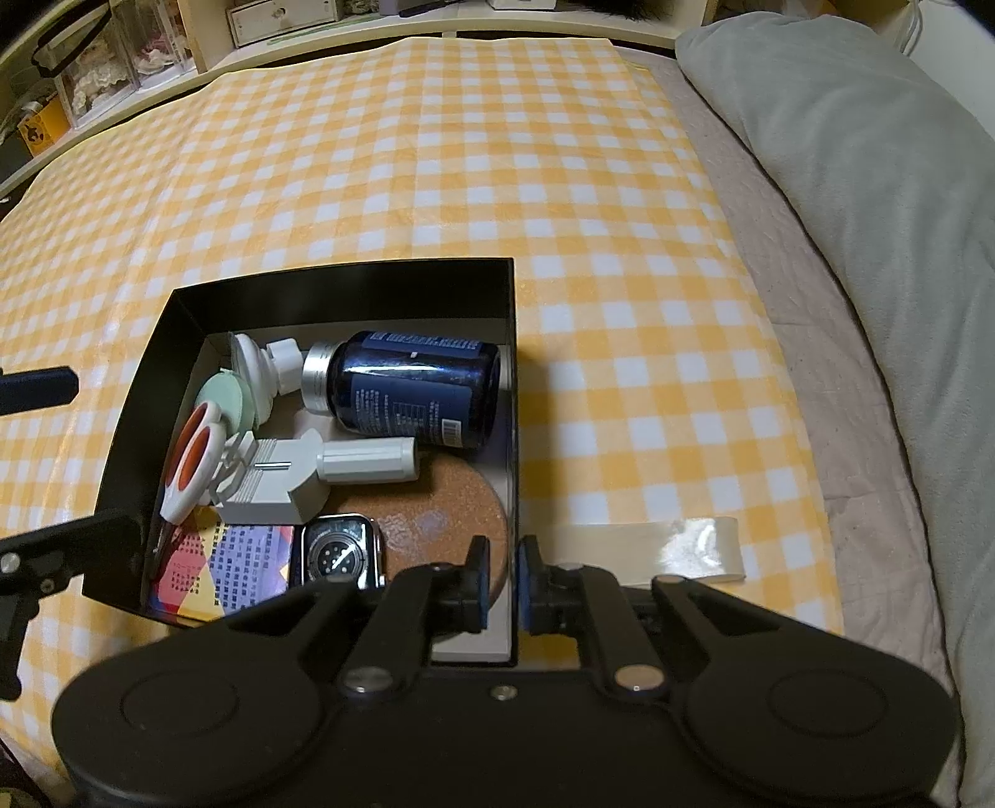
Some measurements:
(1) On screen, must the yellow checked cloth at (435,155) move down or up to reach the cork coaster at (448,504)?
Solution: Down
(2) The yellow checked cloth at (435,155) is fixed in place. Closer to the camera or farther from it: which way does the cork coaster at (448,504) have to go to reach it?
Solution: Farther
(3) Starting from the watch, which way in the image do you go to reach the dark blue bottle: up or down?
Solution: Up
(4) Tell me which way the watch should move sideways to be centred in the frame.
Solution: Right
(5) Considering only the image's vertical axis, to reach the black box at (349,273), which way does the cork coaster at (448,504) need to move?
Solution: Up
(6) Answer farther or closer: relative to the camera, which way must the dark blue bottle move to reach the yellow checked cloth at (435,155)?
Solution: Farther
